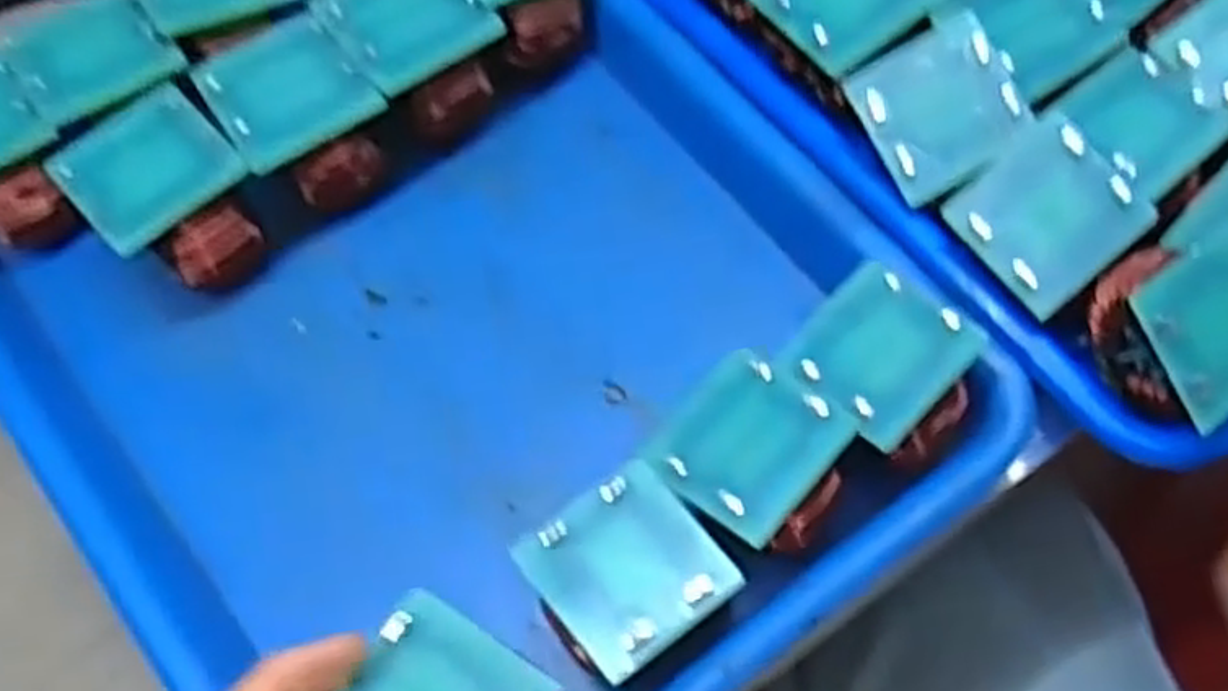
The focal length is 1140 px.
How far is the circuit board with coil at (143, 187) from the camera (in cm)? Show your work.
Edge pixels: (109, 116), (236, 285)
Real size ~ 7.0 cm
Size in the image = sqrt((236 - 109)**2 + (285 - 116)**2) = 211 px
Depth = focal length * real size / size in the image = 1140 * 7.0 / 211 = 37.8 cm
